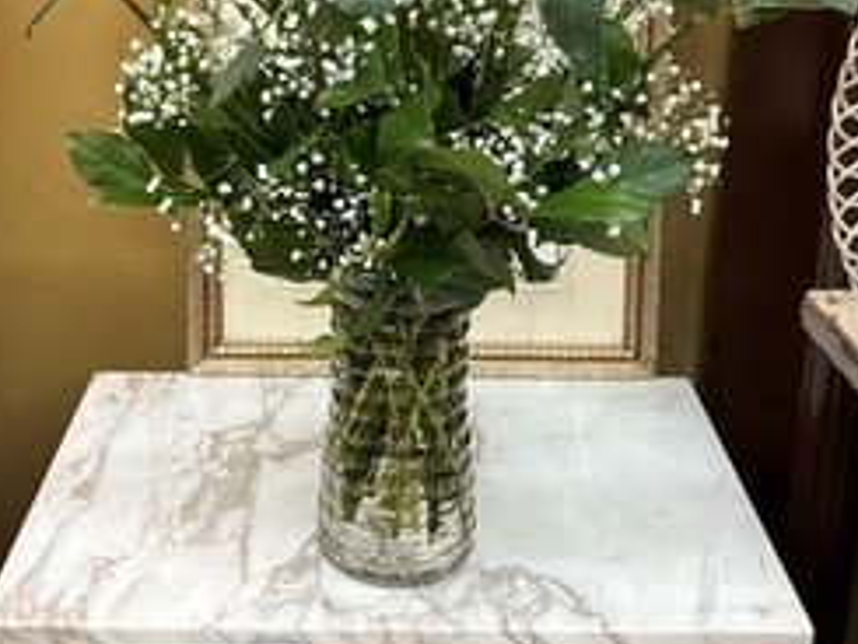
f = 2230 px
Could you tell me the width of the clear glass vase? Looks like 0.09m.
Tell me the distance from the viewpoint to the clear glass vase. The clear glass vase sits about 1.40m away.
